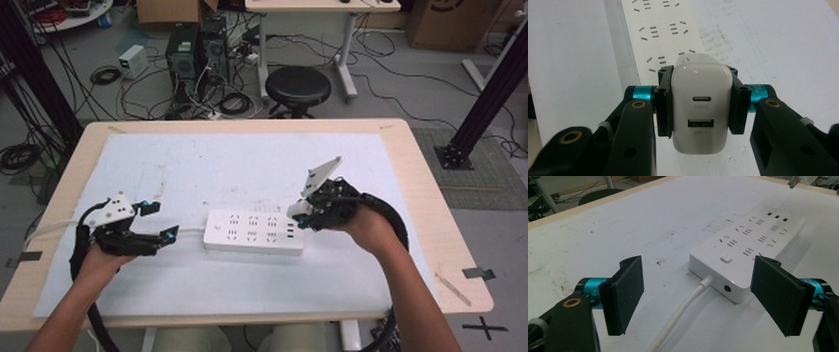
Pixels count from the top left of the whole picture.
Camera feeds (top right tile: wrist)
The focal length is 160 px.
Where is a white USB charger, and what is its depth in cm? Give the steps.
Position in the image: (701, 106)
Opposite edges: (673, 103), (729, 103)
Size in the image = 729 - 673 = 56 px
Physical size ≈ 3.2 cm
Distance = focal length · physical size / size in the image = 160 · 3.2 / 56 = 9.1 cm
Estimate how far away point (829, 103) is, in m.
0.247
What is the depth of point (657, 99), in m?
0.083
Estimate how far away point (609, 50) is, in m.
0.213
